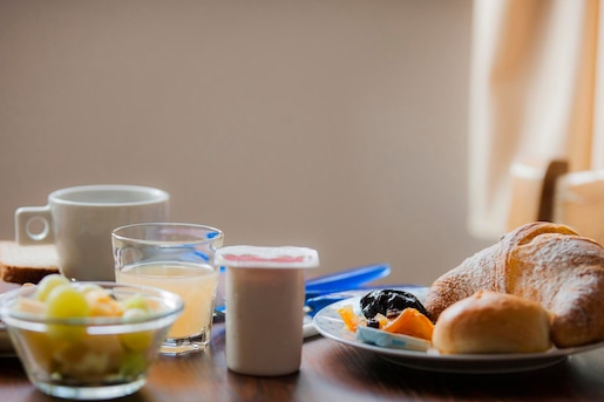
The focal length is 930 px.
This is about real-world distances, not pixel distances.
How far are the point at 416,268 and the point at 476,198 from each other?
0.29 m

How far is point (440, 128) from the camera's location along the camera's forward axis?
2.44 metres

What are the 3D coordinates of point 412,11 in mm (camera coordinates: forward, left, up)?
(2377, -281, 484)

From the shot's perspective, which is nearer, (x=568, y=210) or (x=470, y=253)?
(x=568, y=210)

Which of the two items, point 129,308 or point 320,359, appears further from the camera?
point 320,359

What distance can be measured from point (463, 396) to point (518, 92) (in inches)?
62.6

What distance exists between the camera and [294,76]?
238cm

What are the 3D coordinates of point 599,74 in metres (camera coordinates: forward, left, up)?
(2.12, -0.67, 0.29)

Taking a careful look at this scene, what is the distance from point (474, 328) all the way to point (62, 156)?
172 cm

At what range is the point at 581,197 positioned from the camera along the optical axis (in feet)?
5.14

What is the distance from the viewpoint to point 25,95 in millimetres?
2322

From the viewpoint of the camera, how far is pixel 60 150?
235cm

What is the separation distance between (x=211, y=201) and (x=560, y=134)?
2.90ft

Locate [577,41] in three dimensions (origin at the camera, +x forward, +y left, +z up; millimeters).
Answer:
(2166, -637, 368)

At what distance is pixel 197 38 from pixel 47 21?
37 cm

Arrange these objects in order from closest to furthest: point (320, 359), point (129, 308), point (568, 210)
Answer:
point (129, 308) < point (320, 359) < point (568, 210)

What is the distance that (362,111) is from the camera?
2409mm

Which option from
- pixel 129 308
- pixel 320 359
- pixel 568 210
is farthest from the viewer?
pixel 568 210

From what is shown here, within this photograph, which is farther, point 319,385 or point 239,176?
point 239,176

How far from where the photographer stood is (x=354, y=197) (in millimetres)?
2444

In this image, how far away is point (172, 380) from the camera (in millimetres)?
840

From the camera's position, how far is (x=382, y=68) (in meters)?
2.39

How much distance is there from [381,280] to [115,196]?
118 centimetres
